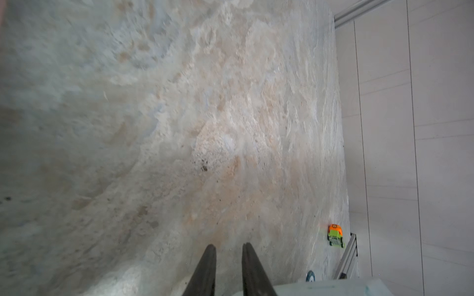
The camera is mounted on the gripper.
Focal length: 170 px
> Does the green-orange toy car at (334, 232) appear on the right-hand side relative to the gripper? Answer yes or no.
yes
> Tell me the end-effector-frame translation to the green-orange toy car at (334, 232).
right: 25.7 centimetres, down: 23.8 centimetres, forward: 21.2 centimetres
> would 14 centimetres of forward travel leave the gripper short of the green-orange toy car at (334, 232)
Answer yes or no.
yes
